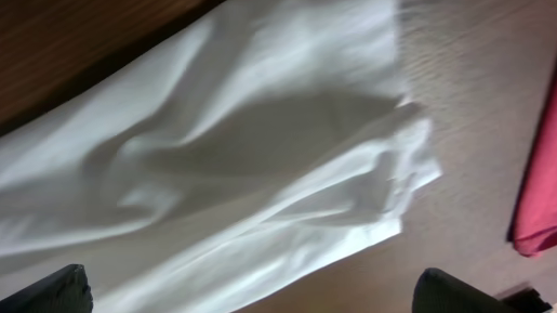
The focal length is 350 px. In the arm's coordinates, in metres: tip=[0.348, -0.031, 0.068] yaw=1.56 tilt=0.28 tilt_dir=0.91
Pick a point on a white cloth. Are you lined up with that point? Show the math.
White cloth: at (231, 166)
Going straight down, the gripper lands at: (215, 145)
Gap right in the picture ≈ 0.005 m
Gap up in the picture ≈ -0.009 m
Picture right, in the arm's axes = (cos(yaw), sin(yaw)) = (cos(1.56), sin(1.56)) = (0.011, 1.000)
Picture up, in the arm's axes = (-sin(yaw), cos(yaw)) = (-1.000, 0.011)
Move = gap right × picture right + gap up × picture up = 0.005 × (0.011, 1.000) + (-0.009) × (-1.000, 0.011) = (0.009, 0.005) m
Goal = tip + move = (0.348, -0.031) + (0.009, 0.005) = (0.357, -0.026) m
Distance to move = √(0.009² + 0.005²) = 0.010 m
Lined up (within 0.02 m)? 0.010 < 0.02, so yes
